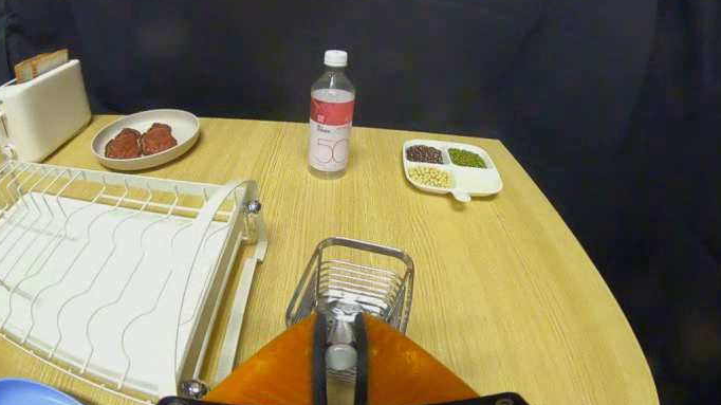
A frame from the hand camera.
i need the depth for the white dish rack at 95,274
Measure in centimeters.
26.6 centimeters
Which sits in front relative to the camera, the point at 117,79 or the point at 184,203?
the point at 184,203
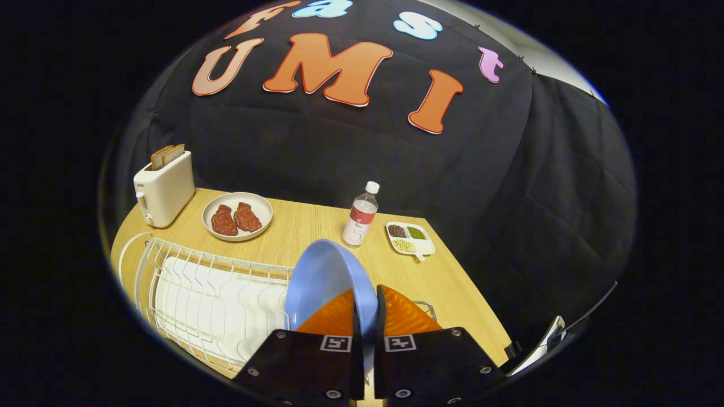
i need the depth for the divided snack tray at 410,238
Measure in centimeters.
53.0 centimeters
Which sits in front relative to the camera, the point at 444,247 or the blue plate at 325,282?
the blue plate at 325,282
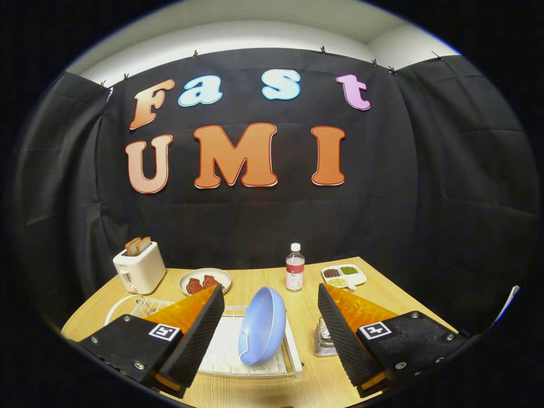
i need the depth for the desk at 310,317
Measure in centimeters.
39.2 centimeters
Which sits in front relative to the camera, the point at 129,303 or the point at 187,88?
the point at 129,303
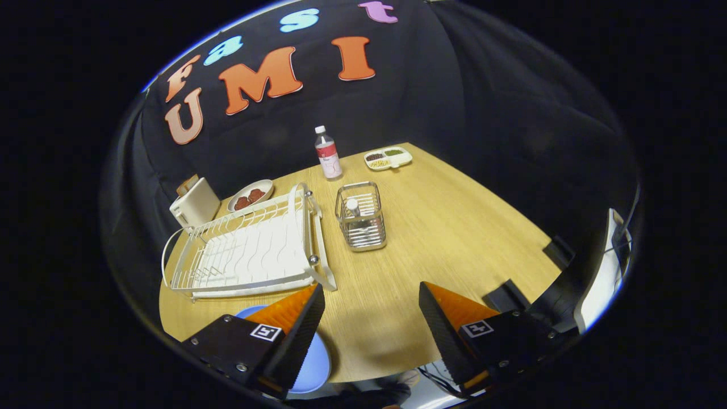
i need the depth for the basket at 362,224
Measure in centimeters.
29.6 centimeters
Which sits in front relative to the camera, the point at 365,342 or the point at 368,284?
the point at 365,342
